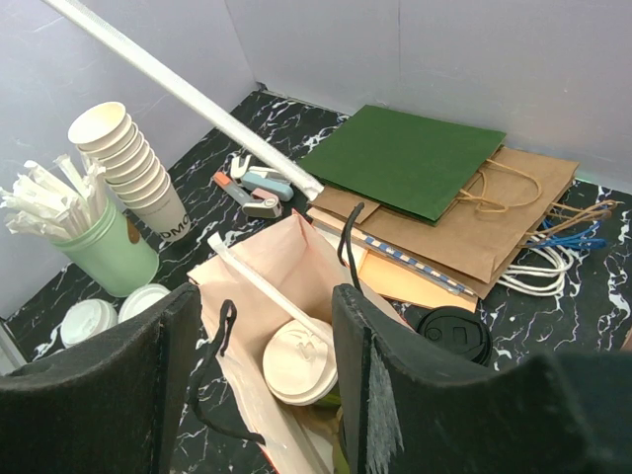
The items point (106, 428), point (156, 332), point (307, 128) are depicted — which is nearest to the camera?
point (106, 428)

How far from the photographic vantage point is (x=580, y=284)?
0.557 meters

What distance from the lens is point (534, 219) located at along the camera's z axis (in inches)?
22.30

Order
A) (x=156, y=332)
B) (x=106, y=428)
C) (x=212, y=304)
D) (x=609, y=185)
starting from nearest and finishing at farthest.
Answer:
1. (x=106, y=428)
2. (x=156, y=332)
3. (x=212, y=304)
4. (x=609, y=185)

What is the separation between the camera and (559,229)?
1.933 ft

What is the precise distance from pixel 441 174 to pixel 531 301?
0.214m

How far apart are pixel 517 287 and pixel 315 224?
0.303 metres

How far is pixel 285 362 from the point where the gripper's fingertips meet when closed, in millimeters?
310

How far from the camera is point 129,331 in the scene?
9.4cm

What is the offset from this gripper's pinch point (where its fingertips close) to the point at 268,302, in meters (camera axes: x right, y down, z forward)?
(-0.029, 0.046, 0.273)

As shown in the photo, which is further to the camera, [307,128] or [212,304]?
[307,128]

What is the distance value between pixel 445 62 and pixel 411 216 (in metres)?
0.253

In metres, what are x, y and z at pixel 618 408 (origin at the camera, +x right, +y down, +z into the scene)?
(0.022, 0.013, 0.033)

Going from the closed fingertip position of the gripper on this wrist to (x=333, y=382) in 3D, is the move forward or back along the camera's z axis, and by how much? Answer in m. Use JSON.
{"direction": "forward", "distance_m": 0.270}

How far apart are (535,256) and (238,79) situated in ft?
2.387

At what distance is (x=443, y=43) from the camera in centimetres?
65.3

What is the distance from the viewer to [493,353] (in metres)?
0.527

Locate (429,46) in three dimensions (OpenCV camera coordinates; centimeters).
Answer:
(17.2, -29.2, 67.2)

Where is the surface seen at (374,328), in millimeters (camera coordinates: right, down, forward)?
(13, 21, 100)

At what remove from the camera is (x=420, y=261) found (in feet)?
1.922

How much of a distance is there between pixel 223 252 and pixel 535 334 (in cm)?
39.8

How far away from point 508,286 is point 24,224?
64.8cm

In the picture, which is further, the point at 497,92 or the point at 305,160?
the point at 305,160

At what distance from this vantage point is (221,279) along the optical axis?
366 mm

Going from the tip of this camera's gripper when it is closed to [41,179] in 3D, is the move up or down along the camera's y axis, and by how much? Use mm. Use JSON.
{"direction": "up", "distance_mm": 100}

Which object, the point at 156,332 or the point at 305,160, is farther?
the point at 305,160

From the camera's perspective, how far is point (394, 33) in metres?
0.692
